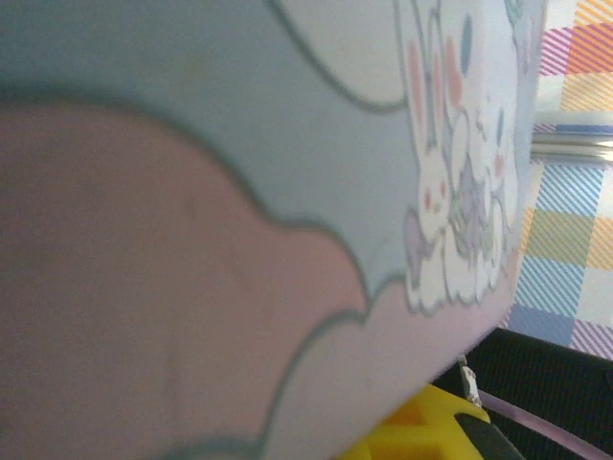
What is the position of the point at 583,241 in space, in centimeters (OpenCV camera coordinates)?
(47.7, 1.6, 62.7)

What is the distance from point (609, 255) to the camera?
0.604 meters

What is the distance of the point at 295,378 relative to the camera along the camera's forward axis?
1.93 inches

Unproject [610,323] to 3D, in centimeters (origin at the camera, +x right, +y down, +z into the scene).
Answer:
(47.6, 14.1, 57.2)

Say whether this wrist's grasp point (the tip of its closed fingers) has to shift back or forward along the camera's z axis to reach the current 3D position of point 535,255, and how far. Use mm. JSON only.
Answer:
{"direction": "forward", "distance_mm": 559}

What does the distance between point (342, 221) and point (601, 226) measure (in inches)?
29.84

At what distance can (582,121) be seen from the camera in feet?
1.979

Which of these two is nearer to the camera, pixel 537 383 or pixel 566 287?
pixel 537 383

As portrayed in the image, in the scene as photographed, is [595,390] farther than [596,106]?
No

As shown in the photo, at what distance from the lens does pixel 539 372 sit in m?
0.419

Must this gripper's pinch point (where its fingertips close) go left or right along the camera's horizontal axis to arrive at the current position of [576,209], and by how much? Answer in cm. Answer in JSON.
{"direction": "right", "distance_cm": 47.9}

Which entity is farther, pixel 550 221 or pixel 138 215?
pixel 550 221

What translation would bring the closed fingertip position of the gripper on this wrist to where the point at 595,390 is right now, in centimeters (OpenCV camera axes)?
(30.8, 13.2, 29.9)

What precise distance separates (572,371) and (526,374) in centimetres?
4.4

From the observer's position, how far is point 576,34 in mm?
467

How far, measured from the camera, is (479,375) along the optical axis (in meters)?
0.448

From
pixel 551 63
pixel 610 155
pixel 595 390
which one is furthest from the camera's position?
pixel 610 155

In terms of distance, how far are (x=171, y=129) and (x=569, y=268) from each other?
748mm

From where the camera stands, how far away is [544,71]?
1.750 ft

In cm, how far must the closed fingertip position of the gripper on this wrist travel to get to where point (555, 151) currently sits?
75.7

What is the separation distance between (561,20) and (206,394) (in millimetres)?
595

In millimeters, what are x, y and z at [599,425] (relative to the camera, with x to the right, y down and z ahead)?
(304, 199, 381)

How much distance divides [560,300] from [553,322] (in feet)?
0.128

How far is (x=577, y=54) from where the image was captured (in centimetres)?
49.1

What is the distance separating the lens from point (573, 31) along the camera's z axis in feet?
1.520

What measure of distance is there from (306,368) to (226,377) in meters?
0.012

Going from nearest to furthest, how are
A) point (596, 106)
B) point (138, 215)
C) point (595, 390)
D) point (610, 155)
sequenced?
1. point (138, 215)
2. point (595, 390)
3. point (596, 106)
4. point (610, 155)
